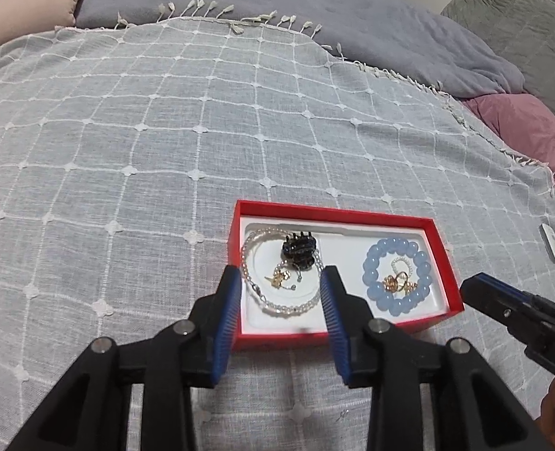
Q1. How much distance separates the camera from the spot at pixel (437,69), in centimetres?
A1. 62.7 cm

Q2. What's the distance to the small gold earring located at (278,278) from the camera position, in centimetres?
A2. 18.3 cm

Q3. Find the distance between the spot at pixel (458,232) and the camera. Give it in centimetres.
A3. 31.0 cm

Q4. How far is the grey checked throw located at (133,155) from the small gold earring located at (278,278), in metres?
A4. 0.195 m

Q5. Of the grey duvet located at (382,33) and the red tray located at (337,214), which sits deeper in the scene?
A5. the grey duvet

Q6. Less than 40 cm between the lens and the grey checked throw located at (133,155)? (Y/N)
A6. Y

